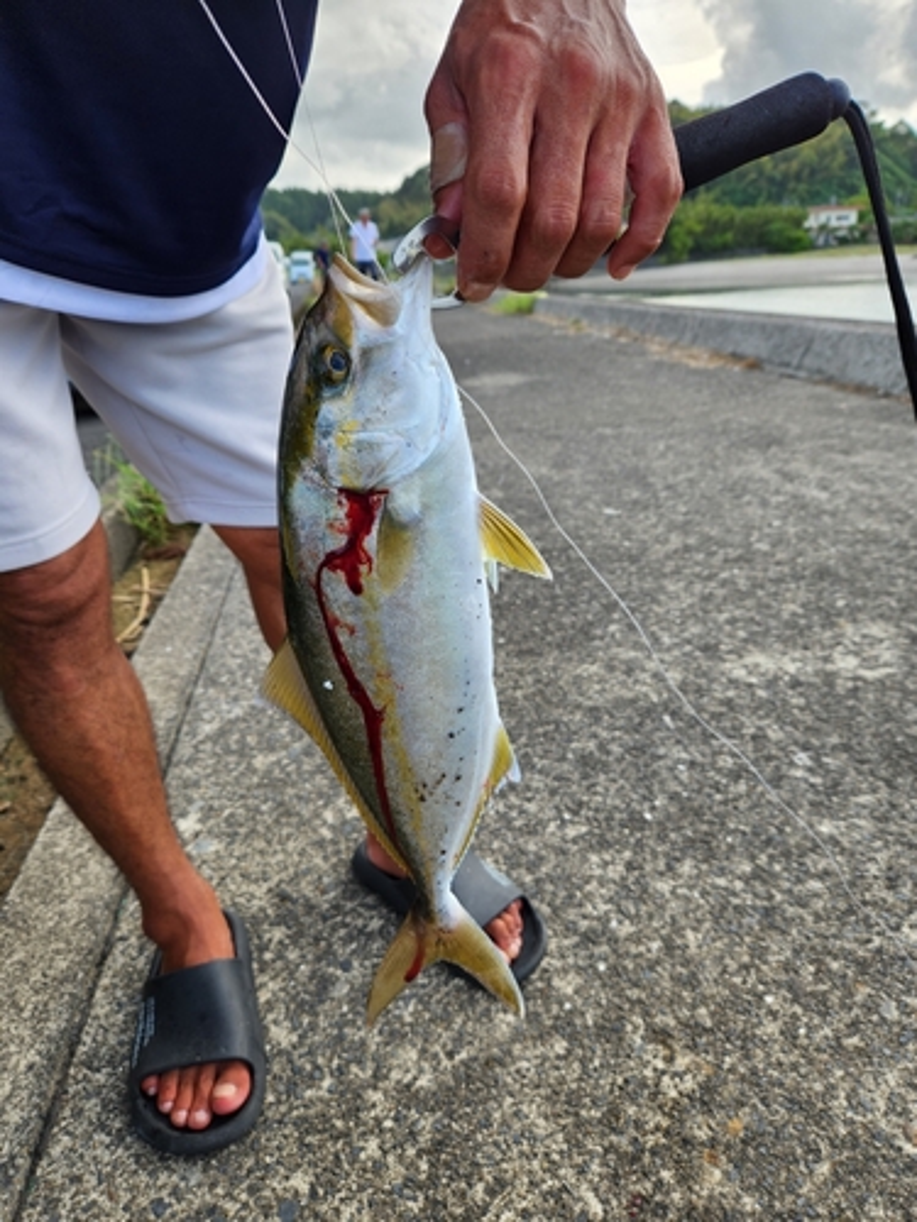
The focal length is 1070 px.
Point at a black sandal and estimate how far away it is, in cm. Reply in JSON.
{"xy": [199, 1039], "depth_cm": 76.0}
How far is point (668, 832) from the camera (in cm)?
92.3
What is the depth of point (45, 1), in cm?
64.3
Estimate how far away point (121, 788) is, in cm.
79.3
